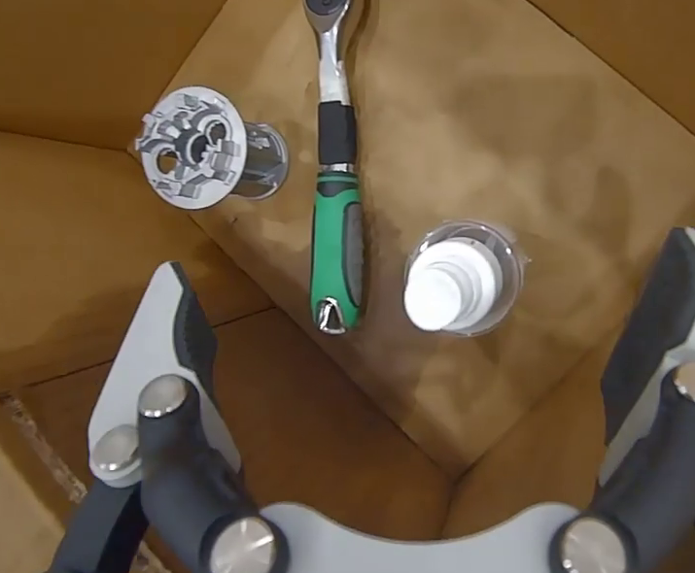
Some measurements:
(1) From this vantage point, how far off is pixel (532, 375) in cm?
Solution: about 24 centimeters
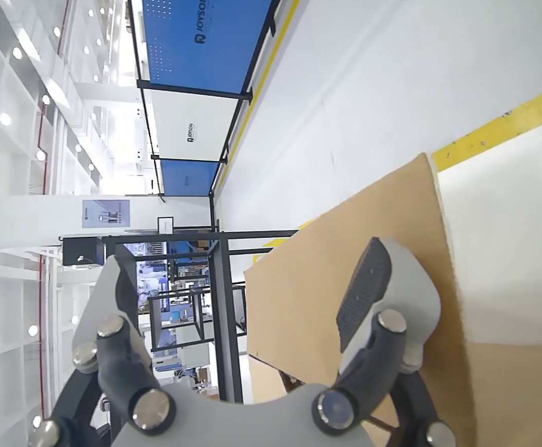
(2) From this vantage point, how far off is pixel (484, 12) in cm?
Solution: about 72 centimeters
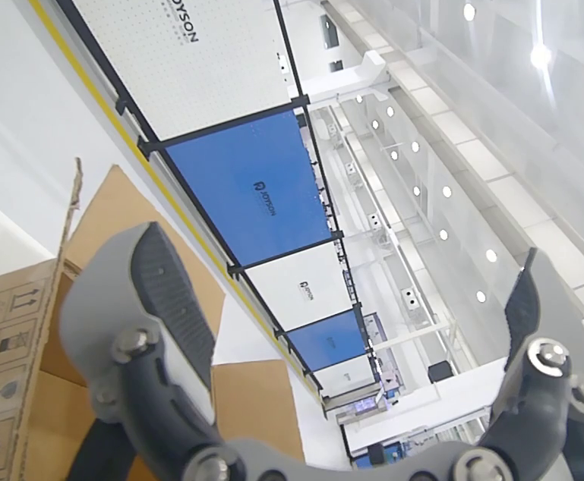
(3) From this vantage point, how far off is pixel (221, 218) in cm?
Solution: about 314 centimeters
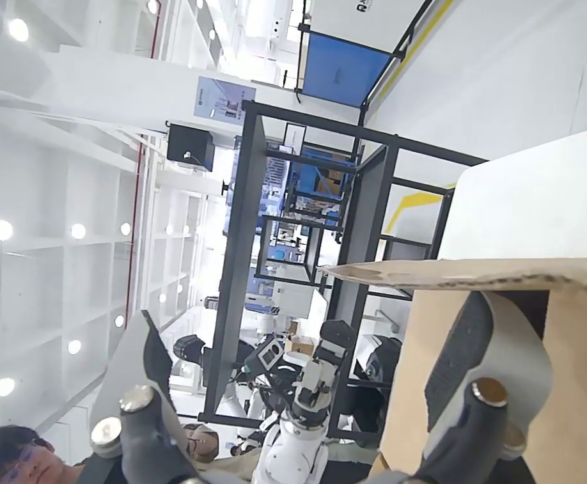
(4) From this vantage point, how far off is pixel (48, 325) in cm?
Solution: about 419 centimeters
